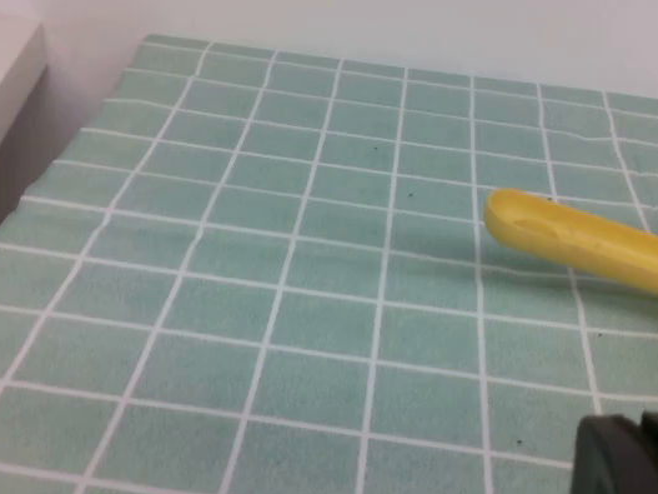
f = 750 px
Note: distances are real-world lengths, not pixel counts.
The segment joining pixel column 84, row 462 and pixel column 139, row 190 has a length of 19.1 centimetres.
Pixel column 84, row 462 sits 29.7 centimetres from the camera.
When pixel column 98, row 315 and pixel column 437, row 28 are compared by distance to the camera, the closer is pixel column 98, row 315.
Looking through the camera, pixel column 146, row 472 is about 29.6 centimetres away.
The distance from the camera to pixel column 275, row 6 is 59.9 centimetres.
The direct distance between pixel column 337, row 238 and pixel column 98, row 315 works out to 13.7 centimetres.
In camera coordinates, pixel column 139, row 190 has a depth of 44.7 centimetres.
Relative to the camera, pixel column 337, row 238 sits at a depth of 42.7 centimetres.
